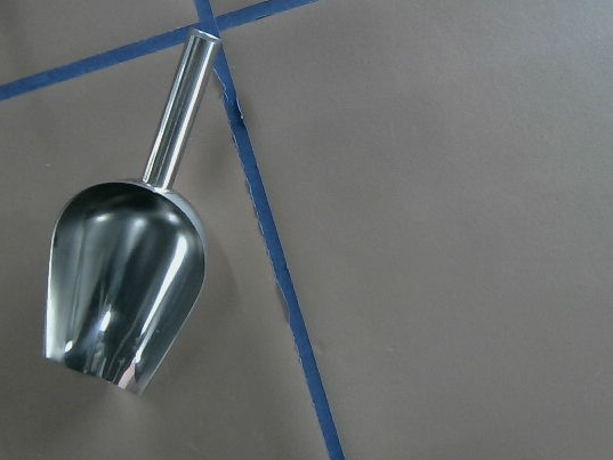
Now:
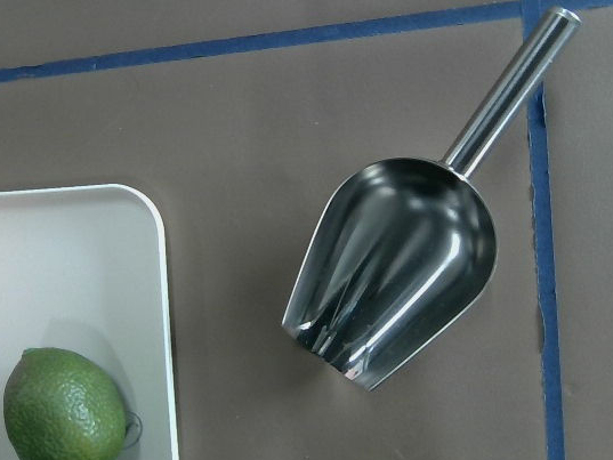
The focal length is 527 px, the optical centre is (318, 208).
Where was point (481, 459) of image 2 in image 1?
[262, 429]
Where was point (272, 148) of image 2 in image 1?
[12, 196]
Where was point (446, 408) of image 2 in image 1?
[222, 392]
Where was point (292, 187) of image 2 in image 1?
[39, 228]
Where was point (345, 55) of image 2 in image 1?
[59, 97]
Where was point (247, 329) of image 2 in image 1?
[28, 369]
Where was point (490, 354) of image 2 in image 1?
[247, 335]
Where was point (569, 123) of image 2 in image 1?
[264, 120]
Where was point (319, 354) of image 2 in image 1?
[91, 373]
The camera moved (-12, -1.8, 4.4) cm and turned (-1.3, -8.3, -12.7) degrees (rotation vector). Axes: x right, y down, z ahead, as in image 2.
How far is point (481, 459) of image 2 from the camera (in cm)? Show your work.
Match in image 1: (262, 429)
Lens distortion: small
Without the rotation = (262, 429) rotated by (1.3, 8.3, 12.7) degrees = (293, 404)
Disparity in x = 293 − 481 = -188 px
Pixels from centre = 293 − 318 = -25 px
Depth = (focal length × move right − pixels from centre × move ahead) / disparity = (527 × (-12) − (-25) × 4.4) / (-188) = (-6324 − (-110)) / (-188) = -6214 / (-188) = 33.1 cm
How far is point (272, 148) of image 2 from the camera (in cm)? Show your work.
Match in image 1: (12, 196)
Lens distortion: small
Without the rotation = (12, 196) rotated by (1.3, 8.3, 12.7) degrees = (116, 131)
Disparity in x = 116 − 272 = -156 px
Pixels from centre = 116 − 318 = -202 px
Depth = (focal length × move right − pixels from centre × move ahead) / disparity = (527 × (-12) − (-202) × 4.4) / (-156) = (-6324 − (-888.8)) / (-156) = -5435.2 / (-156) = 34.8 cm
